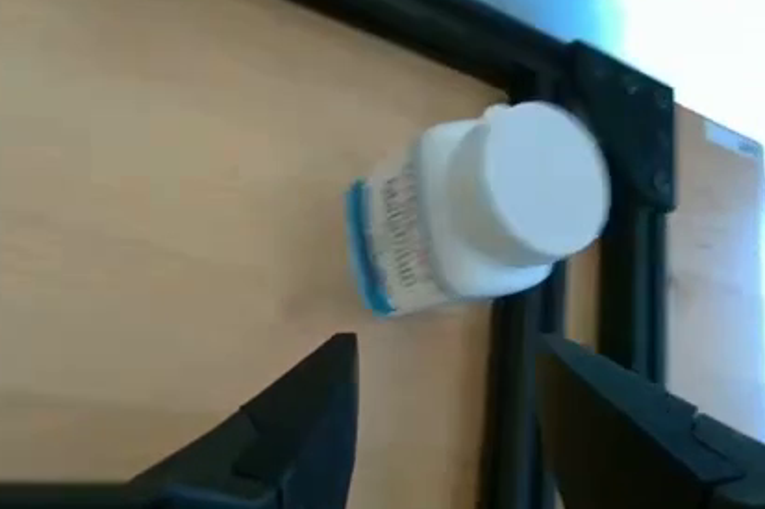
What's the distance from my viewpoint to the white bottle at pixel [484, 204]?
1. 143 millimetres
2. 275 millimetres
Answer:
1.
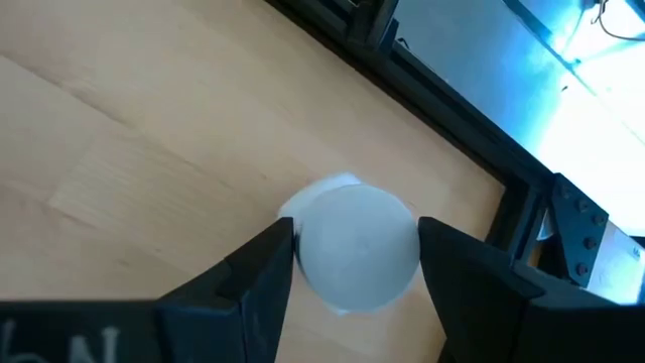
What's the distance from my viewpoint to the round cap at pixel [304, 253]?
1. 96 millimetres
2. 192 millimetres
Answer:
1.
